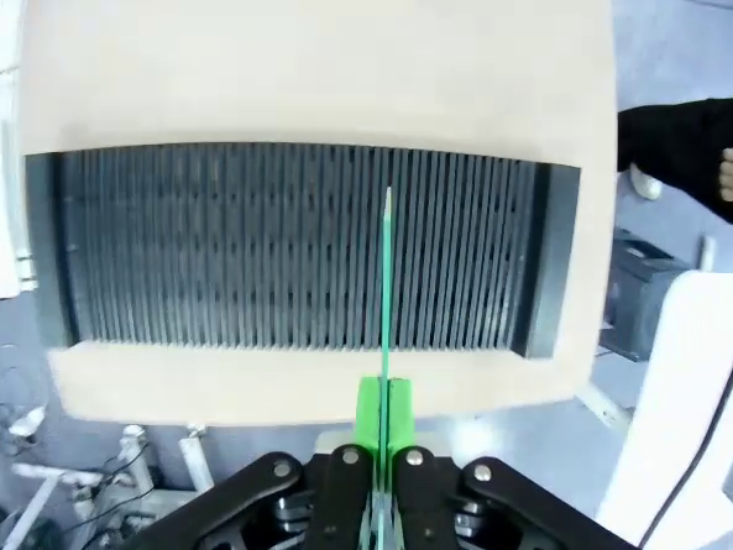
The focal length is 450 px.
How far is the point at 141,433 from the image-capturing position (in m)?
1.346

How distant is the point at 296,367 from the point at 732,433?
741 mm

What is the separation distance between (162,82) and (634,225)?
153.3cm

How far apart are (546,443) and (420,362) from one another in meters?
1.489

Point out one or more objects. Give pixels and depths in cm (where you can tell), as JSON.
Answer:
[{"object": "desk", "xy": [315, 51], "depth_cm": 34.0}, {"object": "BCB", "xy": [387, 287]}, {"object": "long black slotted rack", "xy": [229, 250], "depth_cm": 35.7}]

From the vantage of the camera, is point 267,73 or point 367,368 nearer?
point 267,73

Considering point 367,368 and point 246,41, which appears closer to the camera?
point 246,41

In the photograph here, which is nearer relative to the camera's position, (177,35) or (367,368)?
(177,35)

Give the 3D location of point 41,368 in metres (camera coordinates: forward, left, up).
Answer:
(1.303, 1.212, -0.340)

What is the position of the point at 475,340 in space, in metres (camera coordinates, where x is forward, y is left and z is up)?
(0.400, -0.101, -0.061)

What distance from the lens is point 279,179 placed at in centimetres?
35.0

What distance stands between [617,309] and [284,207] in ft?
3.456

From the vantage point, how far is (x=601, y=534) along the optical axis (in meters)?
0.070

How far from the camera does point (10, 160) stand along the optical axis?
43.8 centimetres

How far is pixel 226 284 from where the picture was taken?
0.368m

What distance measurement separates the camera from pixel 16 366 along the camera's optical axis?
1.291m

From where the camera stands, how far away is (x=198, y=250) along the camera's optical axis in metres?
0.357

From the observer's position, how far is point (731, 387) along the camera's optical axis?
0.510 metres
